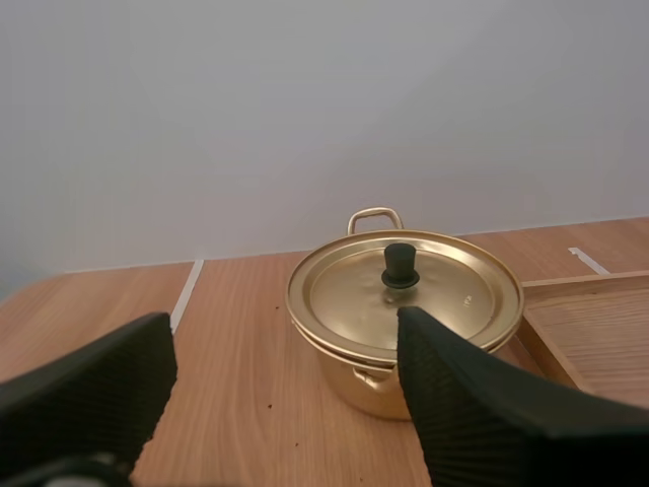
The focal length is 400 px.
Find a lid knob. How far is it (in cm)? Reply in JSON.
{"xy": [401, 266], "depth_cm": 28.3}
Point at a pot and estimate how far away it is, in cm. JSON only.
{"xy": [375, 380], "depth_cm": 23.8}
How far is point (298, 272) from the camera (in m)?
0.32
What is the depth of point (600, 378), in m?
0.28
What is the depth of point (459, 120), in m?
0.44
